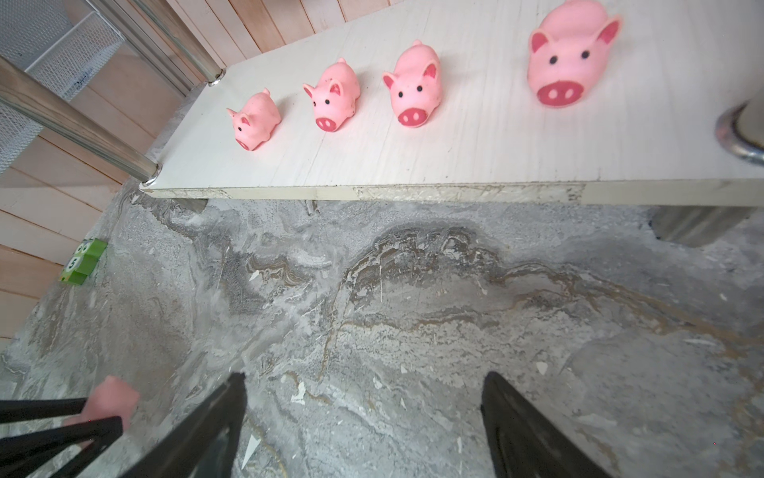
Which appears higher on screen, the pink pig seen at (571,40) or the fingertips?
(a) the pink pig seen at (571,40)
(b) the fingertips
a

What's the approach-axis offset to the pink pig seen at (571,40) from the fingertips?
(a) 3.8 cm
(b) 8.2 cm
b

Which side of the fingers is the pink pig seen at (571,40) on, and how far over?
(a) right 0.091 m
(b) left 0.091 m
a

